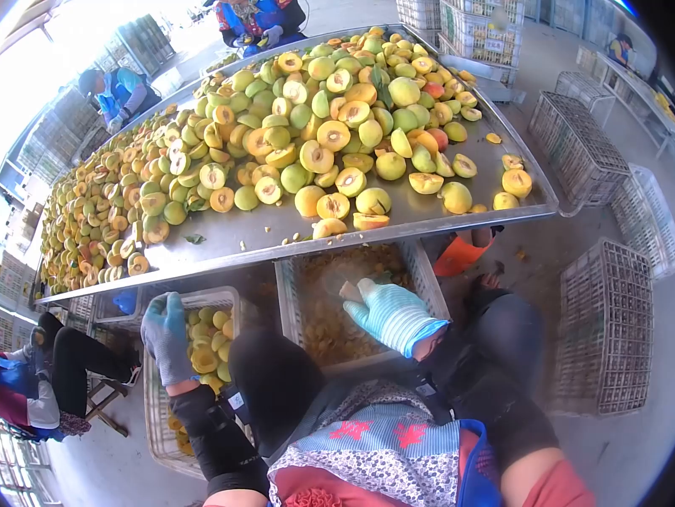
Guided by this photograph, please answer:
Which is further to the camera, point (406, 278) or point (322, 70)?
point (406, 278)

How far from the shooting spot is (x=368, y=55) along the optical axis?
0.575m

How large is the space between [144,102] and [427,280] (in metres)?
2.003

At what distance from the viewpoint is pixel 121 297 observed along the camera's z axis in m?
0.655

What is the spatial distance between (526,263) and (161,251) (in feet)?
3.721

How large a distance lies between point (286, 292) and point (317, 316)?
0.110 metres

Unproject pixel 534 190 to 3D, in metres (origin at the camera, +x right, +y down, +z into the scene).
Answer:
(0.399, -0.129, 0.400)

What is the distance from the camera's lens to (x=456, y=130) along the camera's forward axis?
1.622 feet

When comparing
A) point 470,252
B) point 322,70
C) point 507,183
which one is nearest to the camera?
point 507,183

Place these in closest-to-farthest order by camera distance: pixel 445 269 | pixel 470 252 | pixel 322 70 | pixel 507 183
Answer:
1. pixel 507 183
2. pixel 322 70
3. pixel 470 252
4. pixel 445 269

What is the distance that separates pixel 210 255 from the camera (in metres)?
0.498

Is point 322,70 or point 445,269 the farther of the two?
point 445,269

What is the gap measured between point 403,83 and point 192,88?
46.24 inches

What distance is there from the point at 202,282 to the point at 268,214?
53.3cm

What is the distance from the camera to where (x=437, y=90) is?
53.1 cm

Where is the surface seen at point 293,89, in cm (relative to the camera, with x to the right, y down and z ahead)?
(-8.9, -35.6, 47.4)

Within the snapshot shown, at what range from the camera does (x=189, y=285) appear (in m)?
0.879

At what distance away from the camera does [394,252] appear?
2.652ft

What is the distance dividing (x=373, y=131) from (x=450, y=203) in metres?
0.195

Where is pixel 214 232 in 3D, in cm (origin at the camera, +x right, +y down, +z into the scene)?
(-27.4, -4.8, 53.1)

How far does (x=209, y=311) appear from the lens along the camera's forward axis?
67.9 cm

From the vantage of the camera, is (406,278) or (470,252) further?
(406,278)

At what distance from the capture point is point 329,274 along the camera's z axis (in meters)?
0.783
